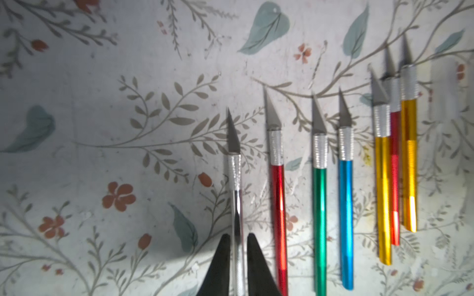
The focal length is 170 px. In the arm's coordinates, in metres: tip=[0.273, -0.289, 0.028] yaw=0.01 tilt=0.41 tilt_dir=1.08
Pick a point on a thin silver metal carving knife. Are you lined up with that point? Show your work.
Thin silver metal carving knife: at (237, 194)
Going straight down, the gripper lands at: (233, 231)
Error right in the picture ~ 0.002 m
Error up in the picture ~ 0.022 m
Picture right, in the arm's axes = (cos(yaw), sin(yaw)) = (cos(0.01), sin(0.01)) = (1.000, 0.010)
Picture up, in the arm's axes = (-sin(yaw), cos(yaw)) = (-0.010, 1.000)
Move = error right * picture right + error up * picture up = 0.002 * (1.000, 0.010) + 0.022 * (-0.010, 1.000) = (0.002, 0.022) m
New position = tip + move = (0.273, -0.289) + (0.002, 0.022) = (0.275, -0.267) m
Length of the move = sqrt(0.002**2 + 0.022**2) = 0.022 m
Lined up (within 0.02 m)? 0.022 >= 0.02, so no
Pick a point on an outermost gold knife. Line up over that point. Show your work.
Outermost gold knife: at (409, 166)
Going straight down, the gripper lands at: (233, 231)
Error right in the picture ~ 0.127 m
Error up in the picture ~ 0.034 m
Picture right, in the arm's axes = (cos(yaw), sin(yaw)) = (cos(0.01), sin(0.01)) = (1.000, 0.010)
Picture up, in the arm's axes = (-sin(yaw), cos(yaw)) = (-0.010, 1.000)
Move = error right * picture right + error up * picture up = 0.127 * (1.000, 0.010) + 0.034 * (-0.010, 1.000) = (0.127, 0.035) m
New position = tip + move = (0.273, -0.289) + (0.127, 0.035) = (0.400, -0.254) m
Length of the move = sqrt(0.127**2 + 0.035**2) = 0.132 m
Already lined up (within 0.02 m)? 0.132 >= 0.02, so no
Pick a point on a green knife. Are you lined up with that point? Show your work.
Green knife: at (320, 205)
Going straight down, the gripper lands at: (233, 231)
Error right in the picture ~ 0.056 m
Error up in the picture ~ 0.013 m
Picture right, in the arm's axes = (cos(yaw), sin(yaw)) = (cos(0.01), sin(0.01)) = (1.000, 0.010)
Picture up, in the arm's axes = (-sin(yaw), cos(yaw)) = (-0.010, 1.000)
Move = error right * picture right + error up * picture up = 0.056 * (1.000, 0.010) + 0.013 * (-0.010, 1.000) = (0.056, 0.014) m
New position = tip + move = (0.273, -0.289) + (0.056, 0.014) = (0.329, -0.275) m
Length of the move = sqrt(0.056**2 + 0.014**2) = 0.058 m
Lined up (within 0.02 m)? 0.058 >= 0.02, so no
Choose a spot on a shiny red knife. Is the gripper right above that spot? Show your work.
Shiny red knife: at (278, 205)
Going straight down, the gripper lands at: (233, 231)
Error right in the picture ~ 0.027 m
Error up in the picture ~ 0.016 m
Picture right, in the arm's axes = (cos(yaw), sin(yaw)) = (cos(0.01), sin(0.01)) = (1.000, 0.010)
Picture up, in the arm's axes = (-sin(yaw), cos(yaw)) = (-0.010, 1.000)
Move = error right * picture right + error up * picture up = 0.027 * (1.000, 0.010) + 0.016 * (-0.010, 1.000) = (0.027, 0.016) m
New position = tip + move = (0.273, -0.289) + (0.027, 0.016) = (0.300, -0.273) m
Length of the move = sqrt(0.027**2 + 0.016**2) = 0.031 m
Lined up (within 0.02 m)? 0.031 >= 0.02, so no
